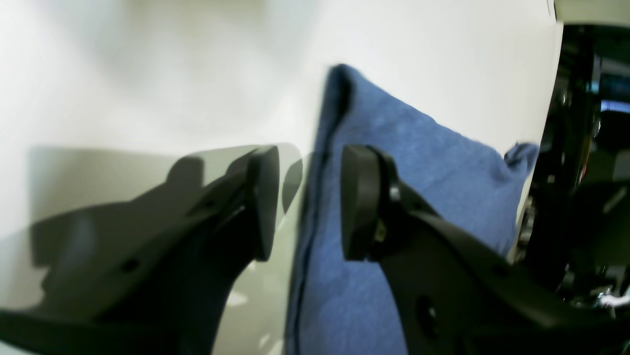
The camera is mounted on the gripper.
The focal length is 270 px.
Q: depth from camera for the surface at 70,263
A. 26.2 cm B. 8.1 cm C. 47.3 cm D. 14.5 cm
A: B.
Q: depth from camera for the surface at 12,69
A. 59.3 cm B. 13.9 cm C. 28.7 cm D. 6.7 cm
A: D.
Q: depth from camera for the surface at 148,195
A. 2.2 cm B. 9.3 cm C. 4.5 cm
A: B.
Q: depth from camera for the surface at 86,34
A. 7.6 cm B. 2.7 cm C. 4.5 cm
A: A.
